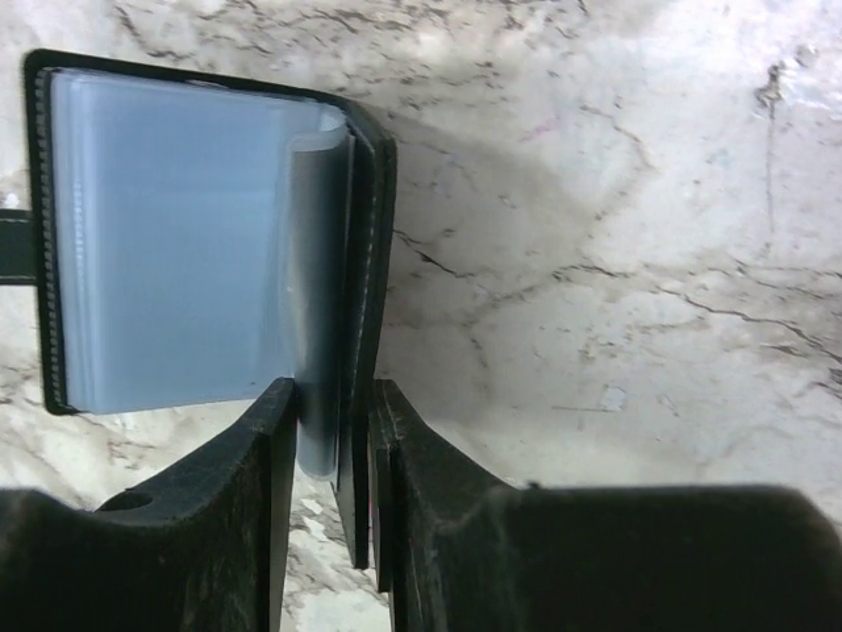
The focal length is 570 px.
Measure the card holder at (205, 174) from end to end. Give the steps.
Real span ~ 9.7 cm
Opposite edges: (170, 406), (220, 77)
Span in pixels = sqrt((220 - 170)**2 + (406 - 77)**2) = 333 px
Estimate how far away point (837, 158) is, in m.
0.125
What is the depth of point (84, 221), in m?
0.147
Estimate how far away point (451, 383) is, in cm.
17.9
